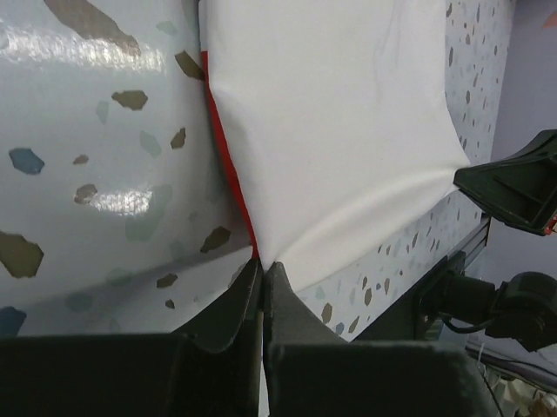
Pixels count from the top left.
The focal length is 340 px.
Need depth of the cloth seen at x=331, y=122 from the camera. Report lengths in mm. about 210 mm
Tell me: the spot at x=26, y=213 or the spot at x=200, y=244, which is nearer the camera? the spot at x=26, y=213
How far is the spot at x=299, y=117 from where the picture was taken, in mm? about 191 mm
Give me the depth of the spot at x=278, y=116. Report lengths in mm. about 179 mm
What depth would a depth sensor at the camera report for the spot at x=123, y=154, in mm? about 131 mm
Not the pixel distance, the real one: how far is the spot at x=525, y=73 from the cloth seen at x=331, y=122, in mm? about 593 mm
camera to the spot at x=38, y=299 distance pls
Report lengths in mm. about 118 mm
